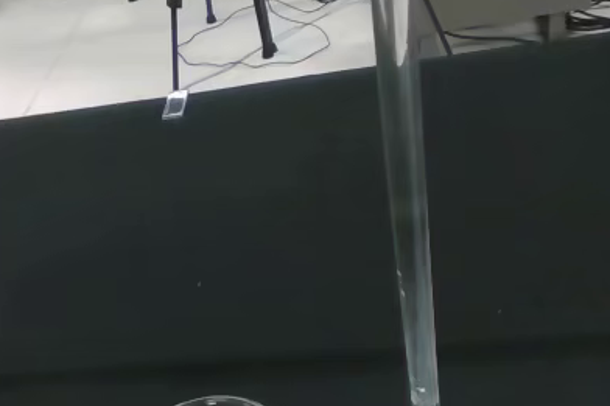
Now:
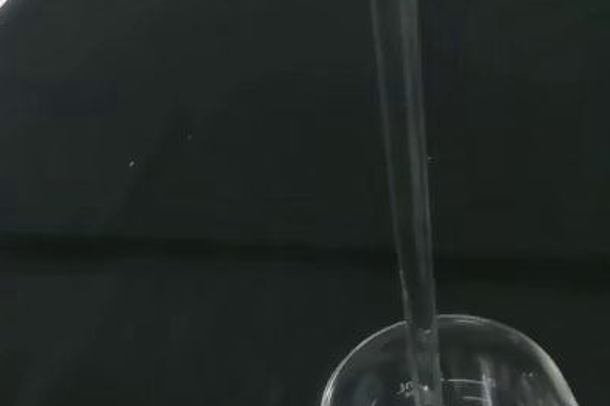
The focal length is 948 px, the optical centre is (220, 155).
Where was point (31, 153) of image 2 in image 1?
out of view
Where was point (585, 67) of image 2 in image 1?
[316, 201]
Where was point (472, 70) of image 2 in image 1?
[230, 209]
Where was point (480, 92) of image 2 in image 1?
[237, 227]
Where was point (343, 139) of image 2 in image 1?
[128, 275]
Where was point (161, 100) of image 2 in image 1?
out of view
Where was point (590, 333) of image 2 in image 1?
out of view
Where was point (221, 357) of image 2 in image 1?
out of view
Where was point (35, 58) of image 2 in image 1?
out of view
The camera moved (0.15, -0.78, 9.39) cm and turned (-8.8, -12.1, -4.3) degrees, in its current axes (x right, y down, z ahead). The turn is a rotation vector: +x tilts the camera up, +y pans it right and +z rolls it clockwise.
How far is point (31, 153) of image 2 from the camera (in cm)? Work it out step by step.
In image 1: out of view, so can't triangulate
Estimated depth: about 61.1 cm
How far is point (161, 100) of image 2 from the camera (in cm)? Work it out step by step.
In image 1: out of view, so can't triangulate
Estimated depth: about 61.8 cm
